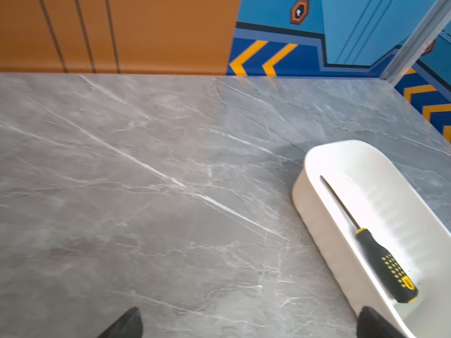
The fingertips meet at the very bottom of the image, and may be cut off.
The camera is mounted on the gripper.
Q: Estimate how far the screwdriver near (x=392, y=276) sits to the left or right of the gripper tips.
A: Estimate: 0.179m right.
Q: How deep is the screwdriver near (x=392, y=276) relative to the fingertips, in the gripper's pointing direction?
A: 0.145m ahead.
